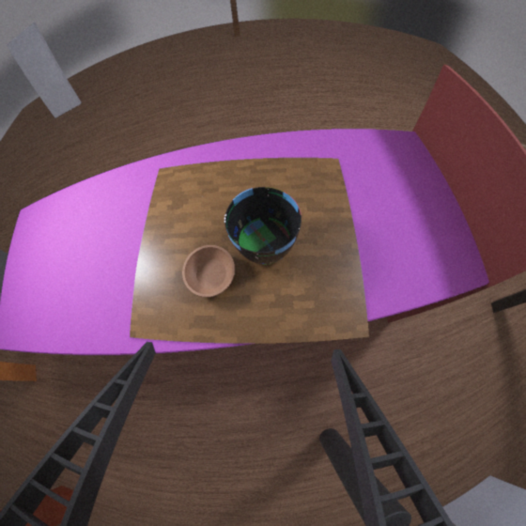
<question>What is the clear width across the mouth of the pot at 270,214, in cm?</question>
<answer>12.1 centimeters</answer>
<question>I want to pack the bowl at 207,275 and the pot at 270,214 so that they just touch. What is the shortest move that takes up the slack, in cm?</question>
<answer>1.6 centimeters</answer>
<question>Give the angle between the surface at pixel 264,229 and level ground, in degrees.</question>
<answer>0 degrees</answer>
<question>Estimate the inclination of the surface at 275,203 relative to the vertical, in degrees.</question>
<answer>7 degrees</answer>
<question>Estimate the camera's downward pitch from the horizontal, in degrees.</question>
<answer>70 degrees</answer>
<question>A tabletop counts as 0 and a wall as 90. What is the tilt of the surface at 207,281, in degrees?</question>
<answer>0 degrees</answer>
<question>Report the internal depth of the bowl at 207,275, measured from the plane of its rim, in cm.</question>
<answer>2.4 centimeters</answer>
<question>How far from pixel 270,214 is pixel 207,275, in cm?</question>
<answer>16.8 centimeters</answer>
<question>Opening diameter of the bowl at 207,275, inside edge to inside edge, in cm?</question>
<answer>8.7 centimeters</answer>
